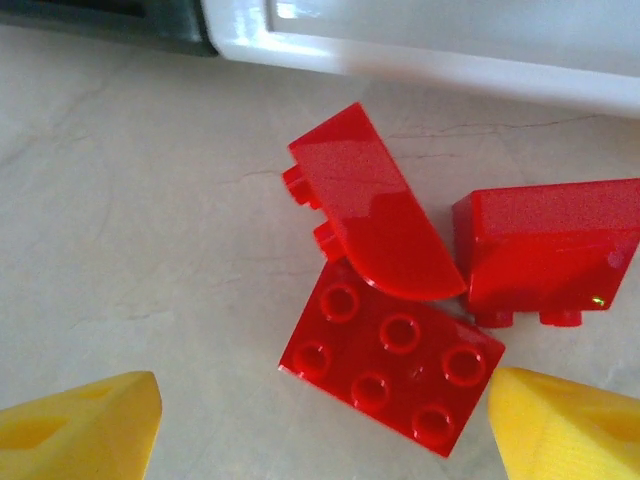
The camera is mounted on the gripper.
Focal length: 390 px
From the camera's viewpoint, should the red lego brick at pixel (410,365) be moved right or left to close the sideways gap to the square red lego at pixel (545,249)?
right

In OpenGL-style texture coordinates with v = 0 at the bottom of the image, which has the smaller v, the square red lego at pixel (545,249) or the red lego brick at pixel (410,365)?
the red lego brick

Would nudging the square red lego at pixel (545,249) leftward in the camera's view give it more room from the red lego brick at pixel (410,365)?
no

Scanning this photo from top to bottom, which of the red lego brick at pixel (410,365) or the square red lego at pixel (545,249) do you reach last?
the red lego brick

